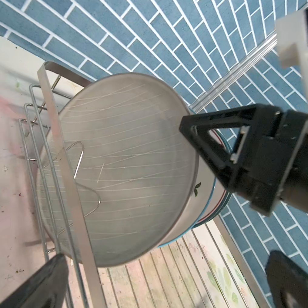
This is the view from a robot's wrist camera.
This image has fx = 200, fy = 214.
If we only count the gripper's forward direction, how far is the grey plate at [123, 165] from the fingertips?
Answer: 5.7 in.
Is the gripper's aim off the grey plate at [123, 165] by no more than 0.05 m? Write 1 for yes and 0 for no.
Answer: 0
